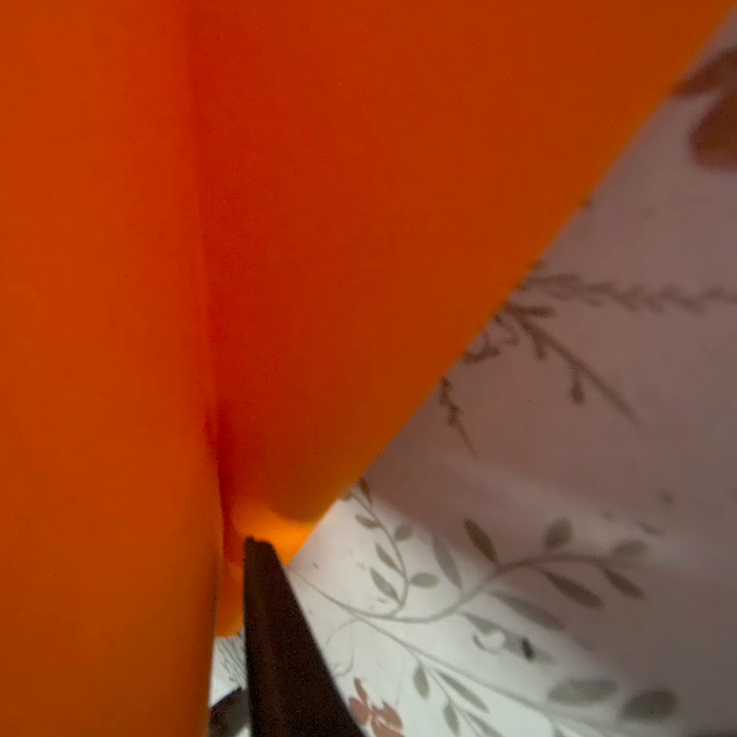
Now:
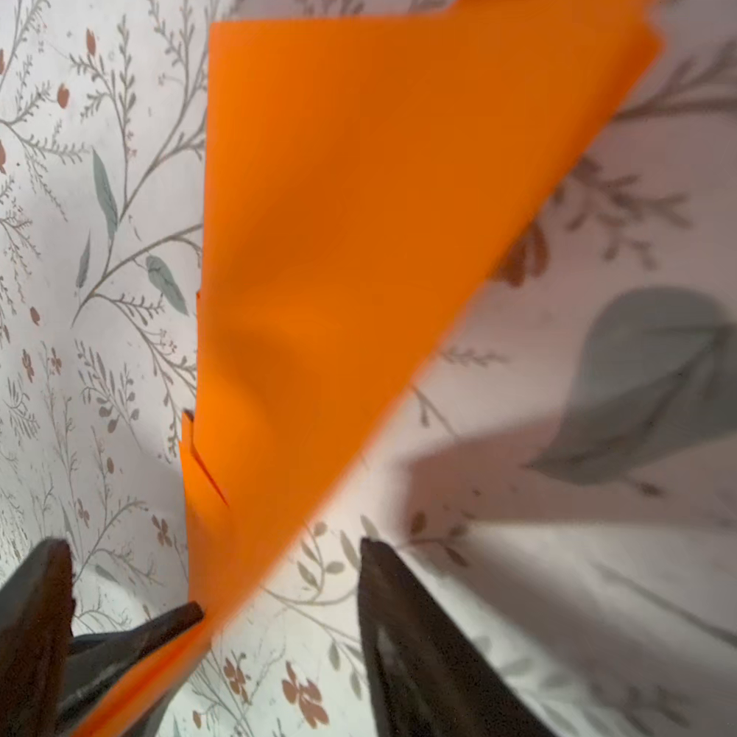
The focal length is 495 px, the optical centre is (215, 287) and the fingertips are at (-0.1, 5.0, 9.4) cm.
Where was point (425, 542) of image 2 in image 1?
[568, 560]
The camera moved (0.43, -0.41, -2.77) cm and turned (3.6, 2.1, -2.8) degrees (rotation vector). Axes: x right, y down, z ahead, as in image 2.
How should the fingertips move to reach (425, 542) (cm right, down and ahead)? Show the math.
In image 1: (568, 560)
Lens distortion: small
Corrected for the turn = (568, 560) rotated by (-3.6, -2.1, 2.8) degrees = (540, 612)
Disparity in x = 540 - 425 = 115 px
Pixels from centre = 540 - 215 = 325 px
Depth = (focal length × move right - pixels from centre × move ahead) / disparity = (495 × 0.43 - 325 × (-2.77)) / 115 = (212.85 - (-900.25)) / 115 = 1113.1 / 115 = 9.7 cm
Right of the camera ≈ 4.1 cm
Down from the camera ≈ 4.7 cm
From the fingertips = (right, down, depth) - fingertips = (4.1, 4.7, 9.7) - (-0.1, 5.0, 9.4) = (4.2, -0.3, 0.3) cm
Between the fingers? maybe
